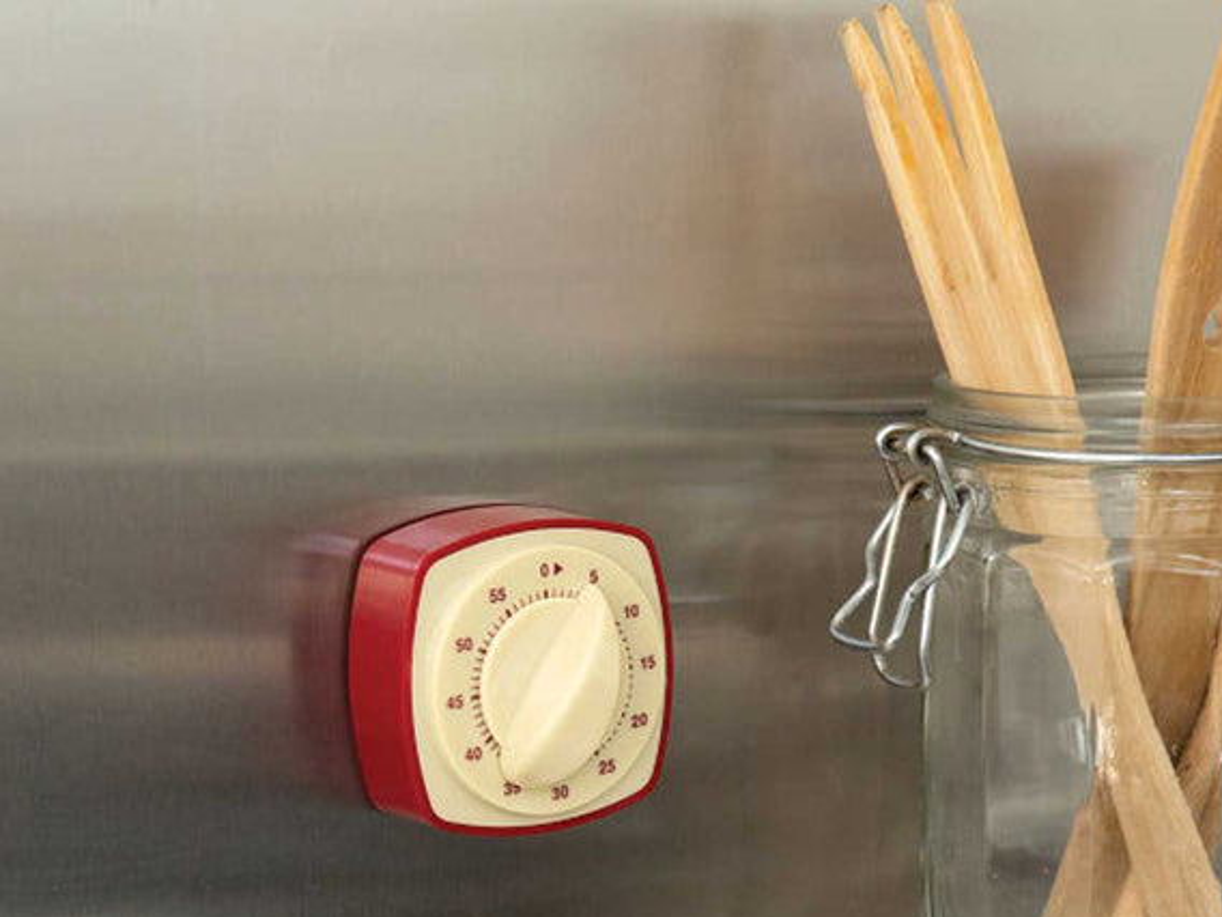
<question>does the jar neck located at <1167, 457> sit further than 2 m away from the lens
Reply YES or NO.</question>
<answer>NO</answer>
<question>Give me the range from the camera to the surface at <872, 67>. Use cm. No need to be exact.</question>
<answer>87 cm</answer>
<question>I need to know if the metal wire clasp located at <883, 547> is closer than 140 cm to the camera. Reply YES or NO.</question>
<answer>YES</answer>
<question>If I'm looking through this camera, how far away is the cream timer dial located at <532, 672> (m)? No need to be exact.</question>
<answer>0.84 m</answer>
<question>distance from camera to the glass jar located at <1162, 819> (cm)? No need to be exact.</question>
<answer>87 cm</answer>
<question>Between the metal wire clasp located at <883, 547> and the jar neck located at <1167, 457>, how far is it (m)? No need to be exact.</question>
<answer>0.11 m</answer>
